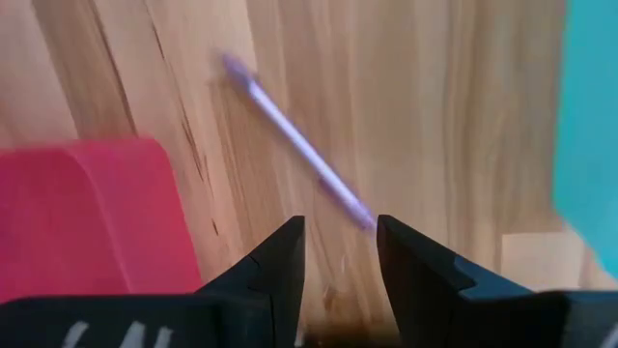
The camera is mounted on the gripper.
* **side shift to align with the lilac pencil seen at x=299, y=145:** 2.0 cm to the left
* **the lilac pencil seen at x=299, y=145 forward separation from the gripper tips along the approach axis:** 8.7 cm
